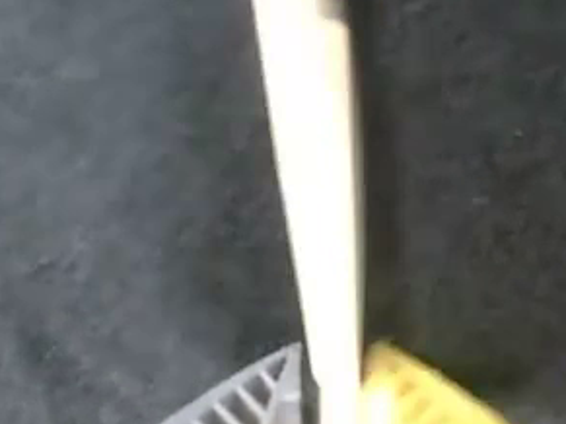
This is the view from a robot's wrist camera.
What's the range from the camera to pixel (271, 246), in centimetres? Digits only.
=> 11.2
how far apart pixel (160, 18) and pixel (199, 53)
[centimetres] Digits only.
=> 0.6
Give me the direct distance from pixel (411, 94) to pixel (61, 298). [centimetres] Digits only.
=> 5.3
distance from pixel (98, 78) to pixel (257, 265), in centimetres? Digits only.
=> 3.0
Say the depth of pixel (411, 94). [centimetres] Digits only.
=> 10.4
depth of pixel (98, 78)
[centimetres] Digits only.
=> 10.7
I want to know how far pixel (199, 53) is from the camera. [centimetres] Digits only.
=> 10.4
